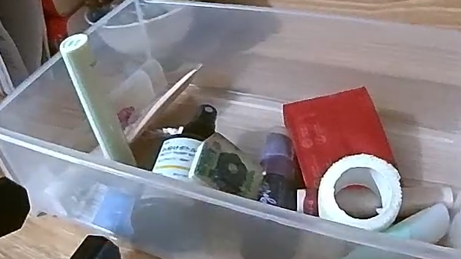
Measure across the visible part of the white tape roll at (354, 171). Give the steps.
Real span ≈ 3.9 cm
Edges: (320, 180), (401, 200)
Apparent span = √((401 − 320)² + (200 − 180)²) = 83 px
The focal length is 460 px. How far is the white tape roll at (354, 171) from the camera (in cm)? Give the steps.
Distance from the camera = focal length × real span / apparent span = 460 × 3.9 / 83 = 21.6 cm
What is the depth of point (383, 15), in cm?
38.7
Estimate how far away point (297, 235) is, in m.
0.17
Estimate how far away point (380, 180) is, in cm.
21.5
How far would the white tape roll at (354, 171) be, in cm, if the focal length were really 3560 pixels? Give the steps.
Distance from the camera = focal length × real span / apparent span = 3560 × 3.9 / 83 = 167.3 cm
